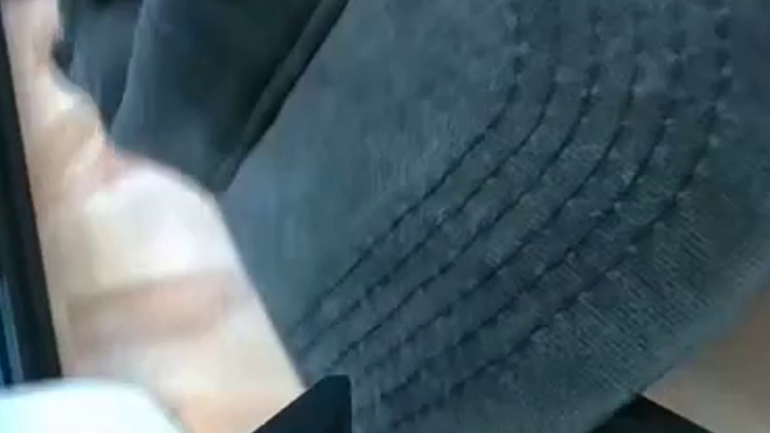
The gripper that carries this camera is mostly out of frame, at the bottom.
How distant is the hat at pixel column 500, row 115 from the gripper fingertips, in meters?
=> Close to 0.052 m.
